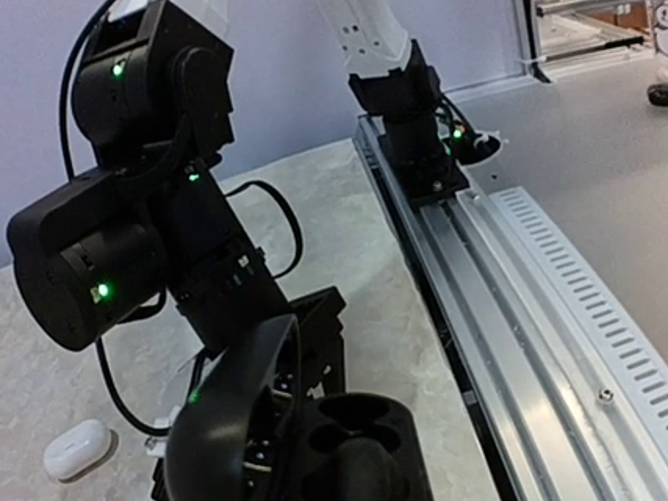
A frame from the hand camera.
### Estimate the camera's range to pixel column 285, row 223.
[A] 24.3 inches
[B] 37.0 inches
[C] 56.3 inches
[A]

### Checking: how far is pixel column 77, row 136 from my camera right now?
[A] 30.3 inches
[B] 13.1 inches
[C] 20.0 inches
[A]

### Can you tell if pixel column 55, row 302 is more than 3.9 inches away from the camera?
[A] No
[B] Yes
[B]

